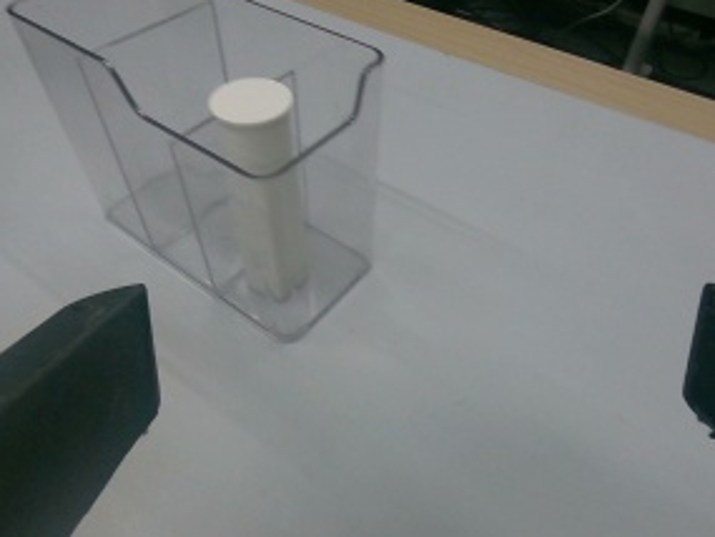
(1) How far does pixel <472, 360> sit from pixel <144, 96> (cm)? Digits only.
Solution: 16.3
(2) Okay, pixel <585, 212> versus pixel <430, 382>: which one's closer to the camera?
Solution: pixel <430, 382>
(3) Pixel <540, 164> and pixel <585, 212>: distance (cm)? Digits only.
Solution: 4.0
